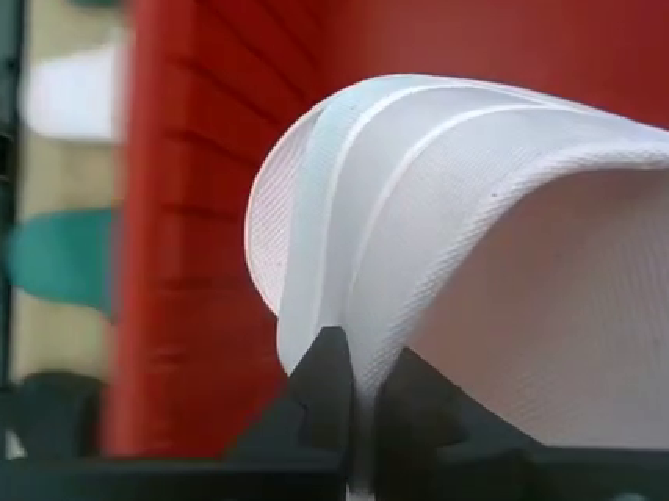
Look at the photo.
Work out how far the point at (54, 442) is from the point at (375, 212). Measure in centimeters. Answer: ~39.6 cm
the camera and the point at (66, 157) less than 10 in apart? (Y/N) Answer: N
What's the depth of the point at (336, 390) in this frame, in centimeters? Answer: Looks like 7.5 cm.
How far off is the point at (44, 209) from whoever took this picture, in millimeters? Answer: It's 477 mm away.
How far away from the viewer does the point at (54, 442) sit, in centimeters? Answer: It's roughly 38.7 cm from the lens.
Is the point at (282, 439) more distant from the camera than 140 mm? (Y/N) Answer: N
